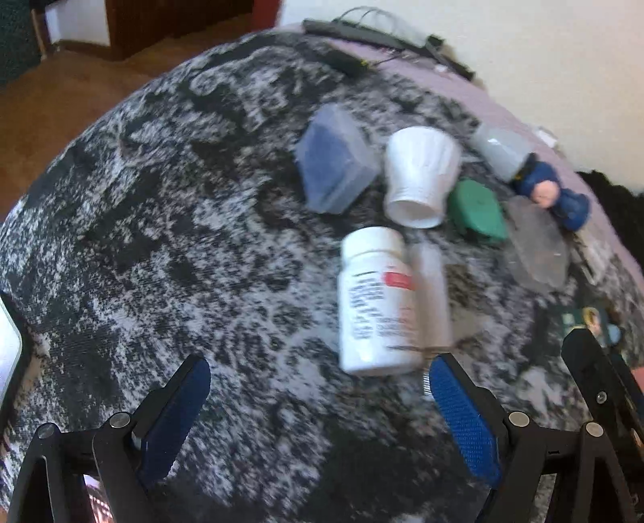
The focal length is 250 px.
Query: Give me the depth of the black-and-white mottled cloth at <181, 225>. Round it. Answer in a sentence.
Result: I'd estimate 7 in.
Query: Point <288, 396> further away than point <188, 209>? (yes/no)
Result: No
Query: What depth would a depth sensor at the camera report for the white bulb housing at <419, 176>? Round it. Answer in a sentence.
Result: The camera is 6 in from the white bulb housing at <419, 176>.
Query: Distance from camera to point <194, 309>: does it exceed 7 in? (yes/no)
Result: No
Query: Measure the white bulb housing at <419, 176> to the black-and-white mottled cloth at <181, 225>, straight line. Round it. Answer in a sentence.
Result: I get 7 in.
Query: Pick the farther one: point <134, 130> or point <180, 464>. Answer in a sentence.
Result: I think point <134, 130>.
